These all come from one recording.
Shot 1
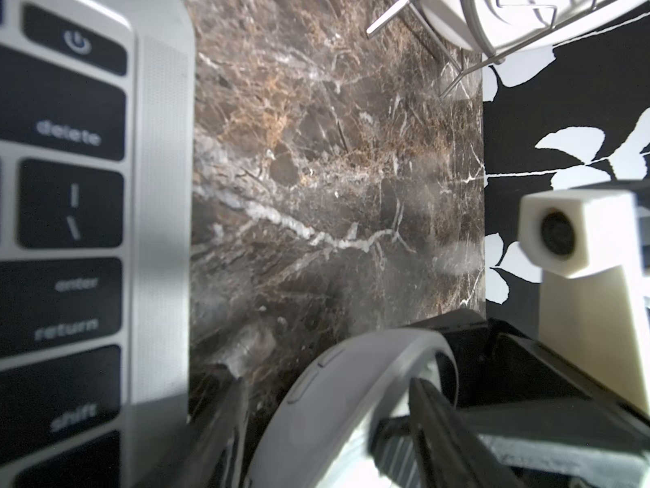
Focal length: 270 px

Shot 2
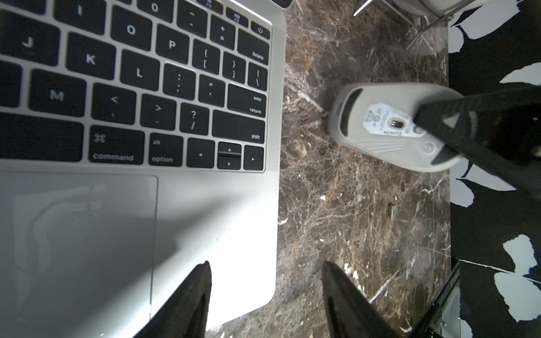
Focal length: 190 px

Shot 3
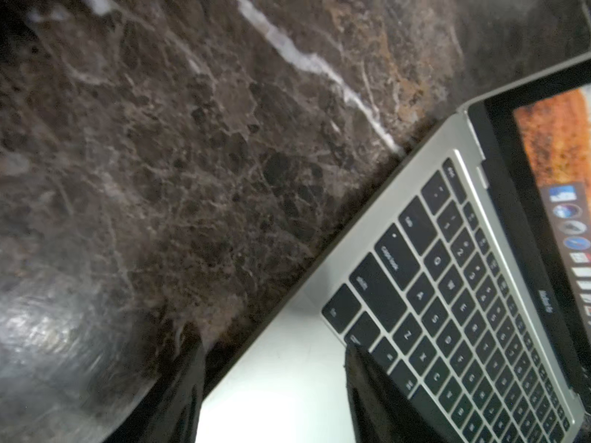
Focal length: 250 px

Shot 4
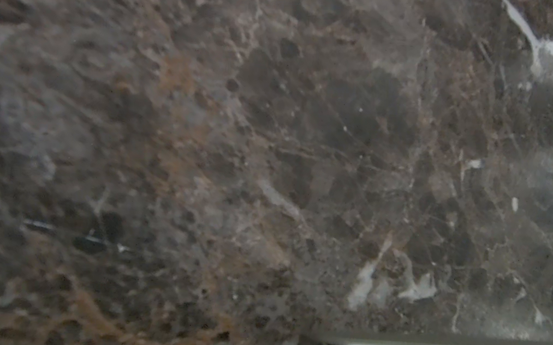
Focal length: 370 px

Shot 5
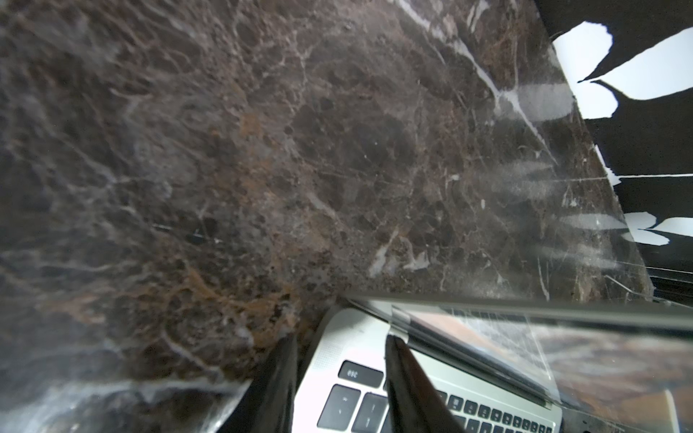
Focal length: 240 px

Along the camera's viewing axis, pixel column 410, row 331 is 120 millimeters out.
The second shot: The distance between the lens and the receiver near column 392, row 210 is 282 millimeters.
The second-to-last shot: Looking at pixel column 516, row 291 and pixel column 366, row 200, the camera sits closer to pixel column 366, row 200.
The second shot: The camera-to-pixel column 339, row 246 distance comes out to 215 millimeters.
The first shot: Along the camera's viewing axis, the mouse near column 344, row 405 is 86 millimeters out.
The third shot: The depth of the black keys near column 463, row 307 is 158 millimeters.
